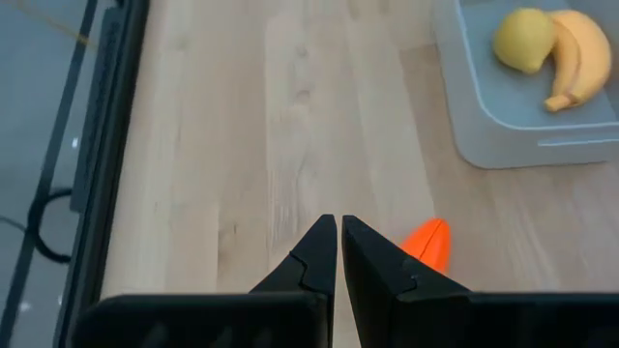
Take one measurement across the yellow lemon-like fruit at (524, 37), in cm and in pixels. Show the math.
Real size ≈ 4.5 cm
Edges: (501, 23), (548, 53)
Size in the image = √((548 − 501)² + (53 − 23)²) = 56 px
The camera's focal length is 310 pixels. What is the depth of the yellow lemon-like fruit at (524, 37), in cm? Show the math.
Depth = focal length × real size ÷ size in the image = 310 × 4.5 ÷ 56 = 24.9 cm
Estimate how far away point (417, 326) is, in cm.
5.0
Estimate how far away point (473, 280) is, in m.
0.230
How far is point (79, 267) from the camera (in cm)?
27.7
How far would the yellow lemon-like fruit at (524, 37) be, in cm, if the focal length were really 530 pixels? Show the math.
Depth = focal length × real size ÷ size in the image = 530 × 4.5 ÷ 56 = 42.6 cm
